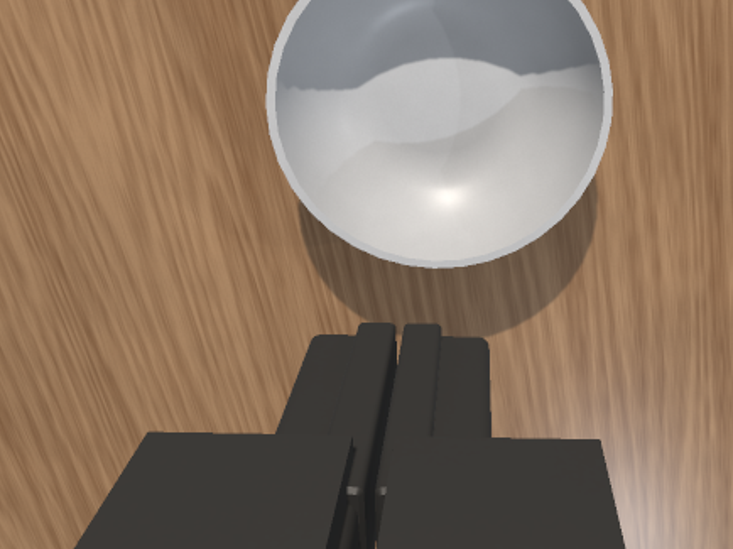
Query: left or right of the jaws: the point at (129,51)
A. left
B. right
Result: A
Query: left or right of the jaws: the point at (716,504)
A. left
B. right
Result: B
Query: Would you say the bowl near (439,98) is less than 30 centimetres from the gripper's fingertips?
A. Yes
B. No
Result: A
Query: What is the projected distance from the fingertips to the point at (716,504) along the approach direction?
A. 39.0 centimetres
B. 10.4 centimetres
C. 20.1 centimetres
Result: C
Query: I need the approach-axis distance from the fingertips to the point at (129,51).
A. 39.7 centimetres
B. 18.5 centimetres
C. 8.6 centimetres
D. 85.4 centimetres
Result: B
